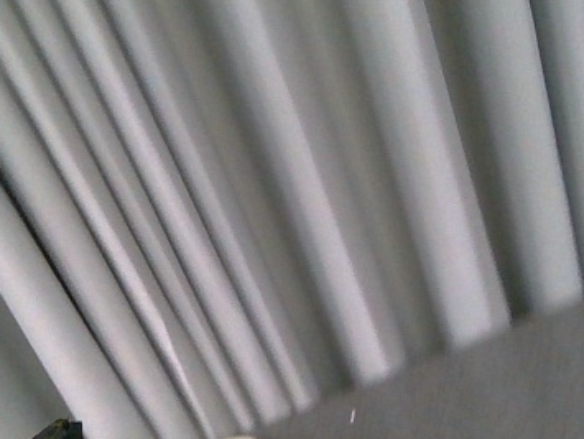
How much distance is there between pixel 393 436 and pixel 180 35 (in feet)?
1.254

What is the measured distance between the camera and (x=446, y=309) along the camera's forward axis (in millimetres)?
603

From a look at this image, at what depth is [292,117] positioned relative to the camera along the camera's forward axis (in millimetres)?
534

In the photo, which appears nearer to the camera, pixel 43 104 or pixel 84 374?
pixel 43 104

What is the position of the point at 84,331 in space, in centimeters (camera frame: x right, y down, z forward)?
(-17.5, 9.5, 54.4)

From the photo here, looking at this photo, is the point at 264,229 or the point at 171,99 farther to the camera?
the point at 264,229

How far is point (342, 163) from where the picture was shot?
0.571 meters

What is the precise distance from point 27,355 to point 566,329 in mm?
518

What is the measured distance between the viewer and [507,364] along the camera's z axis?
0.631 metres

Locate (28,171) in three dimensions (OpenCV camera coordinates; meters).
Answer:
(-0.200, -0.036, 0.501)

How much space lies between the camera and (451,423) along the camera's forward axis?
0.567 m

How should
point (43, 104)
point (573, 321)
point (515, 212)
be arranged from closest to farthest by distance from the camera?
point (43, 104) < point (515, 212) < point (573, 321)

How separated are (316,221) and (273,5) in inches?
6.81

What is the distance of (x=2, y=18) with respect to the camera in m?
0.467

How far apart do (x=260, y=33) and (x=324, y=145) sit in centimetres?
10.2

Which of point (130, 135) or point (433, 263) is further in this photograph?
point (433, 263)

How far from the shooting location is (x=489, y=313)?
60.1cm

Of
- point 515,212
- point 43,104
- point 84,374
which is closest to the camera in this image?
point 43,104

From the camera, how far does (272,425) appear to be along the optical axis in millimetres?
595

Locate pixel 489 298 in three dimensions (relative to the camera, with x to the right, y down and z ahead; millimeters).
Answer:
(181, 73, 600)

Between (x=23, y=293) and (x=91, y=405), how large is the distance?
115 mm

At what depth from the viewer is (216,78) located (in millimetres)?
536

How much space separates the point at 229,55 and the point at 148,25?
0.228 feet
